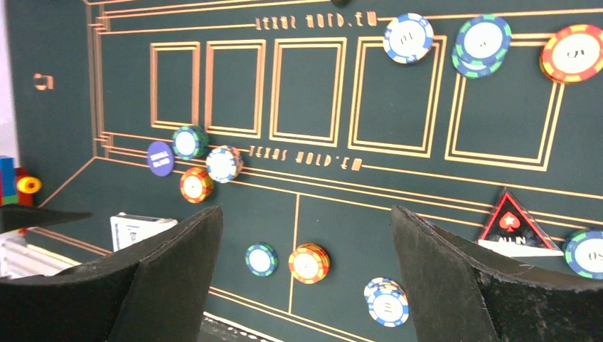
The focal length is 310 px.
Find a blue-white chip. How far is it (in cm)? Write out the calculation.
Pixel: (409, 32)
Endpoints: (395, 18), (421, 58)
Size in the image = sqrt((421 - 395)**2 + (58 - 18)**2) = 48 px
Actual size ~ 4.2 cm
Depth = focal length * actual size / size in the image = 310 * 4.2 / 48 = 27.1 cm
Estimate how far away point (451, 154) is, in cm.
27.9
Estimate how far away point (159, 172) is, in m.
0.42
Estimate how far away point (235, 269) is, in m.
0.39
